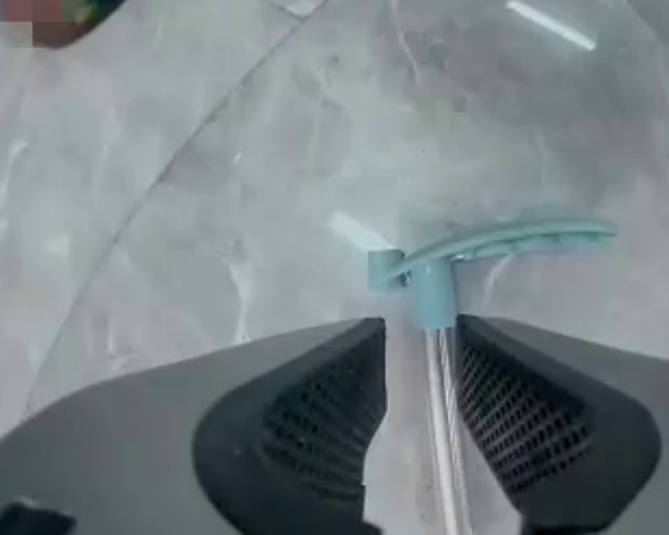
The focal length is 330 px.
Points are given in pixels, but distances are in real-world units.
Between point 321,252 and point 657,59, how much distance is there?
0.990 ft

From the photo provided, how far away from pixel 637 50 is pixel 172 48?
16.08 inches

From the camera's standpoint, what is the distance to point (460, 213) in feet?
0.608

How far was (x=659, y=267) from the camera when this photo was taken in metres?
0.149

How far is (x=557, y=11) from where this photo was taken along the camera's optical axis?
0.532 ft

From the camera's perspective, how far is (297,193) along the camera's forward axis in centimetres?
21.3

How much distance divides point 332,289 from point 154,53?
0.880ft

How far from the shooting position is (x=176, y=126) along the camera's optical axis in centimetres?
24.2

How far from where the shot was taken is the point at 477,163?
18.2cm

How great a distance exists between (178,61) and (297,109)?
13.4cm

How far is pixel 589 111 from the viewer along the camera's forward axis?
0.522 feet

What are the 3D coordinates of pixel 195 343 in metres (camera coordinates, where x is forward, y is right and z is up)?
(0.232, -0.093, -0.053)

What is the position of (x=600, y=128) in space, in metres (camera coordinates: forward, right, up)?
(0.157, 0.177, 0.084)

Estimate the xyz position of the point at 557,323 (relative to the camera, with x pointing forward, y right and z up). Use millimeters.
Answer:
(170, 126, -41)

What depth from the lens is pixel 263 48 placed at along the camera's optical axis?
0.740 feet

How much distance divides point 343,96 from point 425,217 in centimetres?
10.4

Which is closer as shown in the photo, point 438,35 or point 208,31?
point 438,35

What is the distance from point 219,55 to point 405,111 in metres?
0.168

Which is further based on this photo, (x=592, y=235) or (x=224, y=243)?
(x=224, y=243)

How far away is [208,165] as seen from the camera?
232 millimetres

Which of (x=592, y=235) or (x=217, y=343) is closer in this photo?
(x=592, y=235)
